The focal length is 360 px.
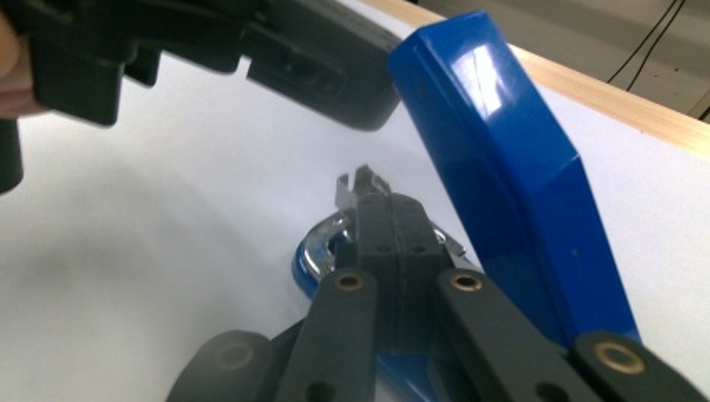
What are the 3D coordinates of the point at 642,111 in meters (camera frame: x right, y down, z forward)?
(0.232, -0.073, 0.290)

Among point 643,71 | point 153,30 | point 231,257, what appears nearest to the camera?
point 153,30

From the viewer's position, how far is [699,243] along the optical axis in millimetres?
170

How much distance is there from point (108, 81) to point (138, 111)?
158mm

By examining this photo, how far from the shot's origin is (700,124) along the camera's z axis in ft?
0.920

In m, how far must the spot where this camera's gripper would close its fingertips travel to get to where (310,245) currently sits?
0.038

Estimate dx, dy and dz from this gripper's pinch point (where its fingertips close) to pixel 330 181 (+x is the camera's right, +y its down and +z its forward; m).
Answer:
(-0.021, -0.018, 0.073)

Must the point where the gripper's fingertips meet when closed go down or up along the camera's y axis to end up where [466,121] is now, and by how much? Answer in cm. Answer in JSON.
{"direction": "up", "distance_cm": 2.5}

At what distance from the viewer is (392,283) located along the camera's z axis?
0.215ft

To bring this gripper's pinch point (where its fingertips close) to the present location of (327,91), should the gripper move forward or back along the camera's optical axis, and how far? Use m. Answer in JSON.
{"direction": "back", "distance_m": 0.022}

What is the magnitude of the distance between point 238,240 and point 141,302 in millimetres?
43

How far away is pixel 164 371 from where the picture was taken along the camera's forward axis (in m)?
0.120

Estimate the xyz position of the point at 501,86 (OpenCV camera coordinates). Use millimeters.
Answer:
(33, -26, 80)

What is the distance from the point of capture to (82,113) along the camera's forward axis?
8.8 centimetres

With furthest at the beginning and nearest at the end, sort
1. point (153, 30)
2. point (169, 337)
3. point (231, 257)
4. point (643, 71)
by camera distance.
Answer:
point (643, 71), point (231, 257), point (169, 337), point (153, 30)

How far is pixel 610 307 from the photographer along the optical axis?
3.42 inches

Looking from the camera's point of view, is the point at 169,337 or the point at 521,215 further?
the point at 169,337

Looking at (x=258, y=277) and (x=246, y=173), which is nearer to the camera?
(x=258, y=277)

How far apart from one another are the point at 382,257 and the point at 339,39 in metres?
0.051

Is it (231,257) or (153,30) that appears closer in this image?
(153,30)

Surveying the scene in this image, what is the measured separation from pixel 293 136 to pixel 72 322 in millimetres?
131

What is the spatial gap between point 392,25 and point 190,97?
19.2cm

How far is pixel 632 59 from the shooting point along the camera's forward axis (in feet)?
3.477

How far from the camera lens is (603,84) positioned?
31.8 cm

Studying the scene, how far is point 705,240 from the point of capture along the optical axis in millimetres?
172

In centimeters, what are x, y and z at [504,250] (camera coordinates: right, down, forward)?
(3.7, 1.2, 8.9)

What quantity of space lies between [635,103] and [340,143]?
0.261 meters
